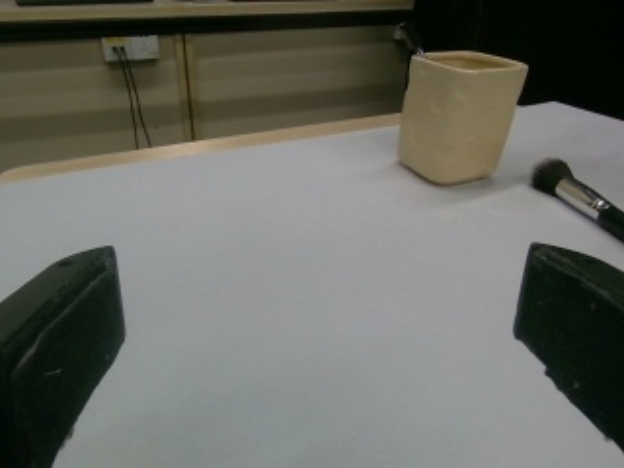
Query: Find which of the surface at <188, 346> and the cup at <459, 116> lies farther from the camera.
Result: cup at <459, 116>
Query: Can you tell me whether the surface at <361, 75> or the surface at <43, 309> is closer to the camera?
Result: surface at <43, 309>
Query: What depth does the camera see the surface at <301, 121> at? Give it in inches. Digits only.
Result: 69.4
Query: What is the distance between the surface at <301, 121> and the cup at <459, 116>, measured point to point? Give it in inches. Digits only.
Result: 56.7
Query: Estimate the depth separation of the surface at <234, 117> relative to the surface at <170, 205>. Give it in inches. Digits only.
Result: 49.4
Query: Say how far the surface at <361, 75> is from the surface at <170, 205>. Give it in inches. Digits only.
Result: 62.9
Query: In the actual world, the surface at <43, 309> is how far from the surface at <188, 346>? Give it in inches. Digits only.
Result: 7.0
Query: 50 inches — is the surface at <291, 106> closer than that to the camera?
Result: No
